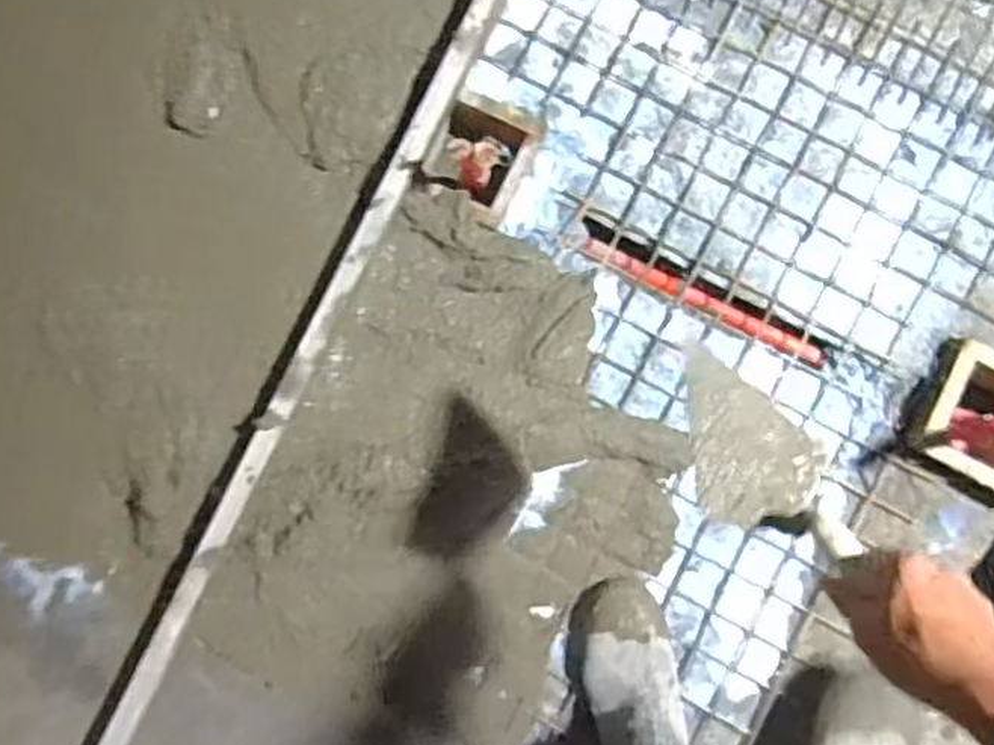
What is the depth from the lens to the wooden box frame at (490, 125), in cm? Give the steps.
Edge pixels: (534, 116), (479, 217)
Real size parallel to the image plane ~ 15.5 cm
Size in pixels = sqrt((534 - 479)**2 + (217 - 116)**2) = 115 px
Focal length ~ 870 px
Depth = focal length * real size / size in pixels = 870 * 15.5 / 115 = 117.3 cm
